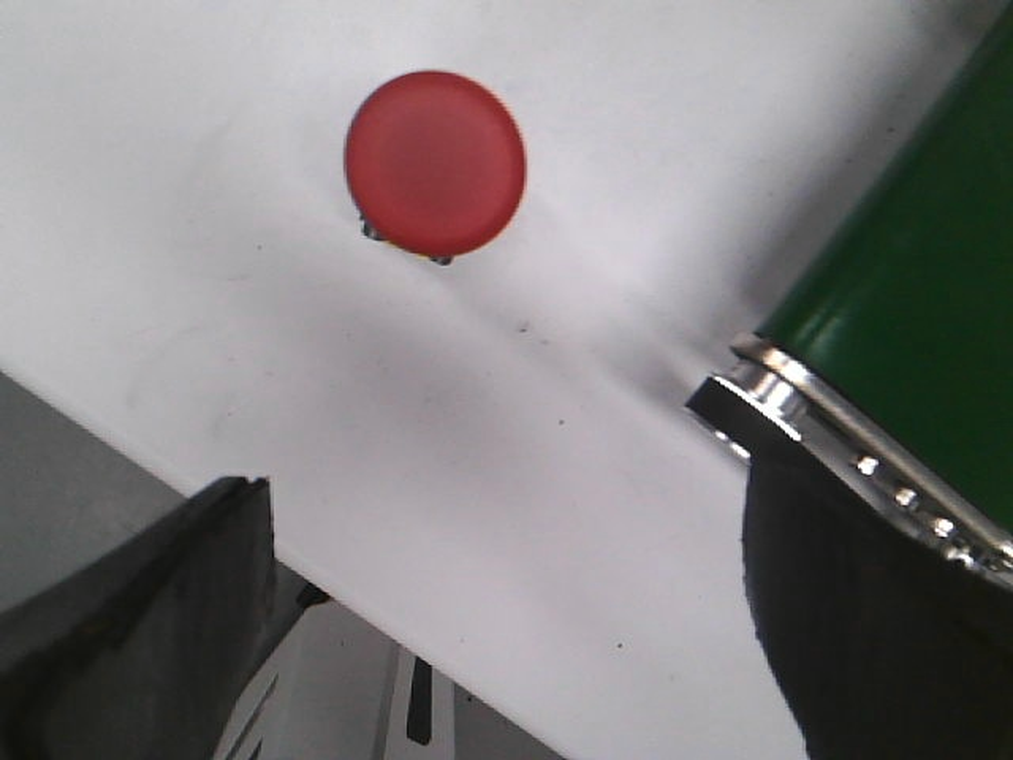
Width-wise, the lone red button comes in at four centimetres.
